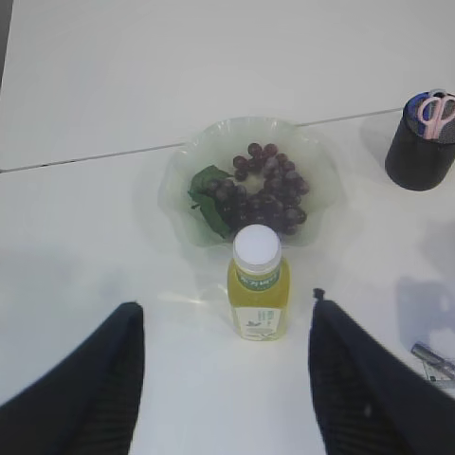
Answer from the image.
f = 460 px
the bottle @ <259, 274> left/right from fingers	0.030 m to the right
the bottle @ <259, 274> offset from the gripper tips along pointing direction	0.249 m
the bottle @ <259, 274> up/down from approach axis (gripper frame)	0.119 m down
